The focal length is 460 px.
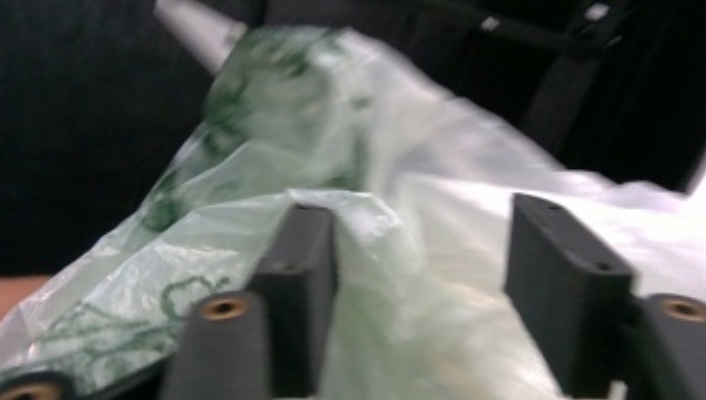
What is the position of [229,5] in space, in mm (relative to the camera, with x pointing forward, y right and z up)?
(1009, -266, 423)

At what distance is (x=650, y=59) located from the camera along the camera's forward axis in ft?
4.141

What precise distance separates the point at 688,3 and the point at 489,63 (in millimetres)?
558

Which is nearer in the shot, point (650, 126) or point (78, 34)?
point (78, 34)

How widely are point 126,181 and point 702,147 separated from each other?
1510 mm

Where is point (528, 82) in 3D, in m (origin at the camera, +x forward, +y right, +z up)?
(1.374, 0.545, 0.363)

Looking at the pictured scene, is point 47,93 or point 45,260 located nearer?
point 47,93

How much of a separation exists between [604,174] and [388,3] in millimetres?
889

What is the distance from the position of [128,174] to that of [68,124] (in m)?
0.164

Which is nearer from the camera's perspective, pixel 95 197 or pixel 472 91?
pixel 95 197

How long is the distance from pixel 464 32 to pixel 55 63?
0.944 metres

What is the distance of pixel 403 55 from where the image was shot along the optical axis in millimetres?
1187

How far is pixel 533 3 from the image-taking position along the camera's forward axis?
122.4 cm

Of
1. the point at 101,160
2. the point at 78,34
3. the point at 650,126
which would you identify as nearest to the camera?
the point at 78,34

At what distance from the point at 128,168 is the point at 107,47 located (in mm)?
283

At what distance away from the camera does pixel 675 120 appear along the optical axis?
123.0 cm

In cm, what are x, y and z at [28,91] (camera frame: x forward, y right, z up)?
(96.9, -65.7, 22.1)

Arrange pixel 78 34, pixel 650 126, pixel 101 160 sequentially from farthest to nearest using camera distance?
pixel 650 126 > pixel 101 160 > pixel 78 34

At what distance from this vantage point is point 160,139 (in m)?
1.102

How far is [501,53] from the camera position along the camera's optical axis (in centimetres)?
128.2

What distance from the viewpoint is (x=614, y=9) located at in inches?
48.17

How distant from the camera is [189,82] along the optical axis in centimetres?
105.8

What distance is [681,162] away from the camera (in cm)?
122.4
